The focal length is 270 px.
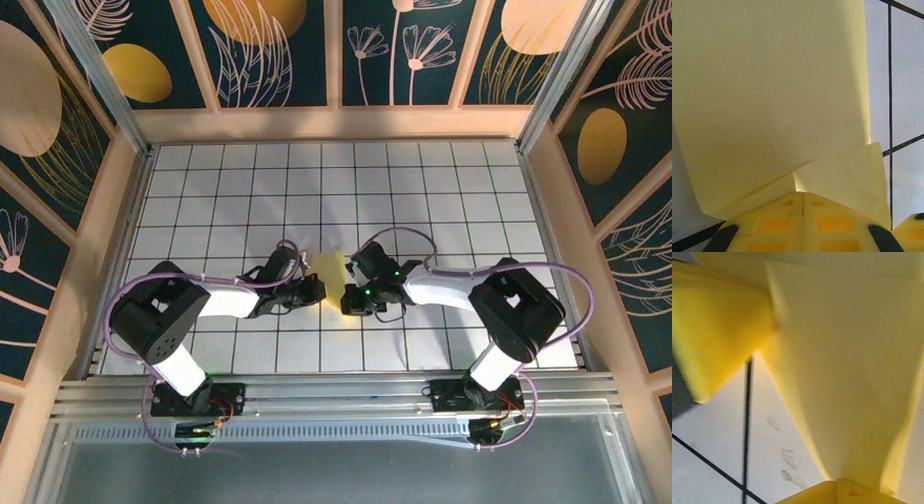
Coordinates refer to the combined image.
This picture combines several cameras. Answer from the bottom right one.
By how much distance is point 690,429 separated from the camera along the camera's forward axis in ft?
0.539

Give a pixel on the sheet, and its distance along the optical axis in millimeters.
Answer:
[850, 366], 85 millimeters

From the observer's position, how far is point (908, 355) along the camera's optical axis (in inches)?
2.87

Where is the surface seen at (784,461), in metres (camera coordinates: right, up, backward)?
(-0.006, -0.037, -0.119)

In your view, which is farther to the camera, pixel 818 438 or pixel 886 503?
pixel 818 438

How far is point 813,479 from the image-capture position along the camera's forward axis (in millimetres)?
109

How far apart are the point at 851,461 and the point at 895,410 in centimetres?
2.6

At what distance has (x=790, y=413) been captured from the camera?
4.28 inches

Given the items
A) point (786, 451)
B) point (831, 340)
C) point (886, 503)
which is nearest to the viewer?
point (886, 503)

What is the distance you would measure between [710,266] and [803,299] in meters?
0.046

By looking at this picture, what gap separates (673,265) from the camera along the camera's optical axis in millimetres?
99

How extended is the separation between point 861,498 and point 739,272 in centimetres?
8.8

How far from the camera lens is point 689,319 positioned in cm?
7.4

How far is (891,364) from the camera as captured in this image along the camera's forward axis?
0.076 metres

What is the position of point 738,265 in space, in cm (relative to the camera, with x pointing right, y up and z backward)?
(-2.1, 4.1, -10.4)

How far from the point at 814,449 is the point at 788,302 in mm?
56

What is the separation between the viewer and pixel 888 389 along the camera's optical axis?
79 millimetres

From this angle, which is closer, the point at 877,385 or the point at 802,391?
the point at 877,385
